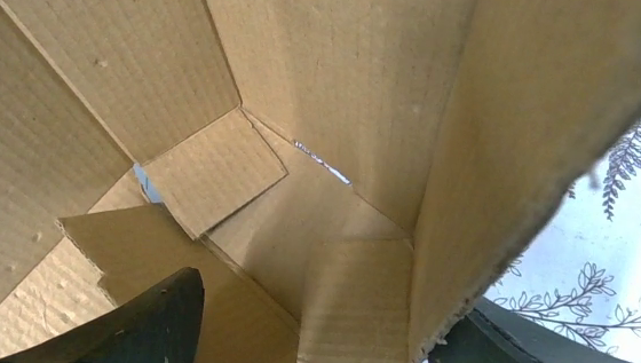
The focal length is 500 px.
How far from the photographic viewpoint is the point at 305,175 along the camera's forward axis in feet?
0.613

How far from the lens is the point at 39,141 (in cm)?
14.8

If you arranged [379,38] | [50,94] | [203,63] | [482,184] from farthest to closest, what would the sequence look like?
1. [203,63]
2. [50,94]
3. [379,38]
4. [482,184]

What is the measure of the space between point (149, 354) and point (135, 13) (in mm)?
97

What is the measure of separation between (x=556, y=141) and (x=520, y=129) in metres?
0.010

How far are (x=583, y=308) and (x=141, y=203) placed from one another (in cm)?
15.8

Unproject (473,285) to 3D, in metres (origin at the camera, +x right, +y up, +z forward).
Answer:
(0.026, -0.018, 0.083)

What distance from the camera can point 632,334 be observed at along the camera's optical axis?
0.148 metres

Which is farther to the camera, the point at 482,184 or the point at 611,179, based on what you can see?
the point at 611,179

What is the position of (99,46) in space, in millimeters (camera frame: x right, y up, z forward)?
(-64, 39, 143)

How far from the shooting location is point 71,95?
0.489 feet

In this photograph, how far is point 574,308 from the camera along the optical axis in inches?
6.08

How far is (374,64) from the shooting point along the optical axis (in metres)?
0.125

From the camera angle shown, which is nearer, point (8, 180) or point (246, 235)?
point (8, 180)

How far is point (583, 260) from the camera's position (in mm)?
157

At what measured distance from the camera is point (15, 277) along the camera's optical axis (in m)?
0.164

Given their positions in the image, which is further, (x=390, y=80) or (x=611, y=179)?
(x=611, y=179)

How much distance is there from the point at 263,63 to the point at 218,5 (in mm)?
22

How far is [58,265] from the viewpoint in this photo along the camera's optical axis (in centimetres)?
16.8

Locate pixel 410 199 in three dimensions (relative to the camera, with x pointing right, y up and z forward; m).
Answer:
(0.027, -0.006, 0.153)

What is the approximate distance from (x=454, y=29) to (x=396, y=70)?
2.3 centimetres

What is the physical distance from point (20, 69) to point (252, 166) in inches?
3.23

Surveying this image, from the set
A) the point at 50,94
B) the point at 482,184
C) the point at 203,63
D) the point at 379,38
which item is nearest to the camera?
the point at 482,184
